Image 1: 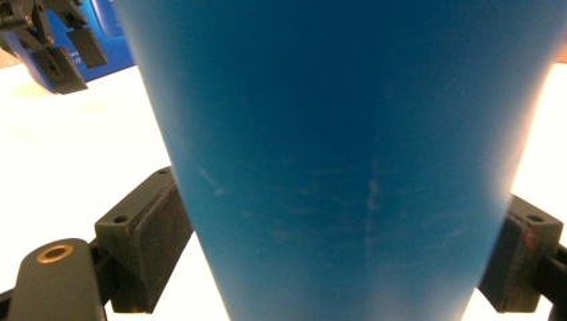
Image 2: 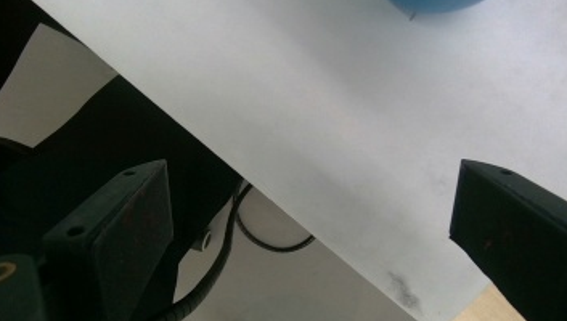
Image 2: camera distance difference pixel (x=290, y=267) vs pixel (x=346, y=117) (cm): 77
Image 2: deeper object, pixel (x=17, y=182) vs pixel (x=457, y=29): pixel (x=17, y=182)
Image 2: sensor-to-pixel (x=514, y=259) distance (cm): 8
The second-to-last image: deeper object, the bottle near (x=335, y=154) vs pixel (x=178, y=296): pixel (x=178, y=296)
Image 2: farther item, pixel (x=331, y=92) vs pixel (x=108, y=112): pixel (x=108, y=112)
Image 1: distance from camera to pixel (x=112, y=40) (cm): 42
